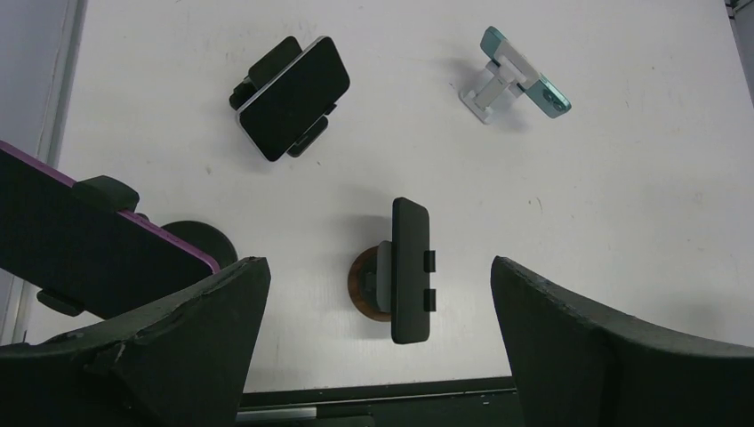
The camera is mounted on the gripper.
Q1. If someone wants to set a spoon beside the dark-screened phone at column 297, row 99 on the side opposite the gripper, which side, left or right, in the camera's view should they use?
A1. left

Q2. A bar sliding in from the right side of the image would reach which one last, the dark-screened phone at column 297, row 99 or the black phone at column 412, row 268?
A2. the dark-screened phone

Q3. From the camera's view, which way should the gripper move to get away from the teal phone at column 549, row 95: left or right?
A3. left

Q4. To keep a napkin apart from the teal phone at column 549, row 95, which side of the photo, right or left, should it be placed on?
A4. left

